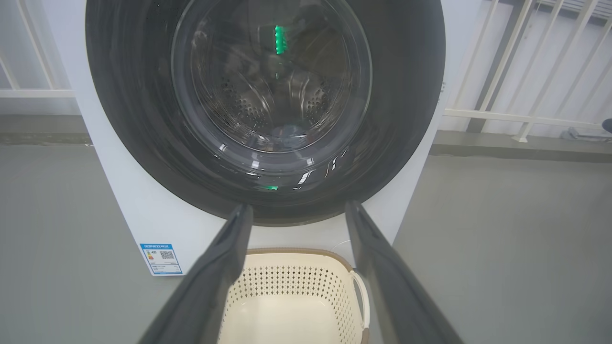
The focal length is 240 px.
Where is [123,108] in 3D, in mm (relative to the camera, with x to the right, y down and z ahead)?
(-240, -78, 300)

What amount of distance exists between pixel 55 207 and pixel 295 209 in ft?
2.58

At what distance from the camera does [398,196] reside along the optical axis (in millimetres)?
481

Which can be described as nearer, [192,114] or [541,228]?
[192,114]

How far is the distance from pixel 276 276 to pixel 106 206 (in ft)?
1.94

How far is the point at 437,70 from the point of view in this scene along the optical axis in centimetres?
31.5

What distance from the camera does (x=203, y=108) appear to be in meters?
0.38

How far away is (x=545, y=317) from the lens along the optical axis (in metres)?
0.52

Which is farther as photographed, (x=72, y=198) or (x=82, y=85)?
(x=72, y=198)

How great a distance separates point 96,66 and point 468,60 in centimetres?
147.7

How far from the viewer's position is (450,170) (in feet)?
3.83

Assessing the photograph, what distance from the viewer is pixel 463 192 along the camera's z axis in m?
0.99

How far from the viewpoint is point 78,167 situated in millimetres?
827

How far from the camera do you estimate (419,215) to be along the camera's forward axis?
2.729ft

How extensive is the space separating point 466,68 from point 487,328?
3.950 ft

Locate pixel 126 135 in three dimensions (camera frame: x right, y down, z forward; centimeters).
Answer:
(-25.4, -4.5, 32.5)

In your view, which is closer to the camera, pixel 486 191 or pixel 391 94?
pixel 391 94

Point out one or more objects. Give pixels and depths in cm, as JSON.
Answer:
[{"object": "drum", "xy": [249, 100], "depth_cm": 39.6}, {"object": "clothes", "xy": [286, 132], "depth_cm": 42.5}]
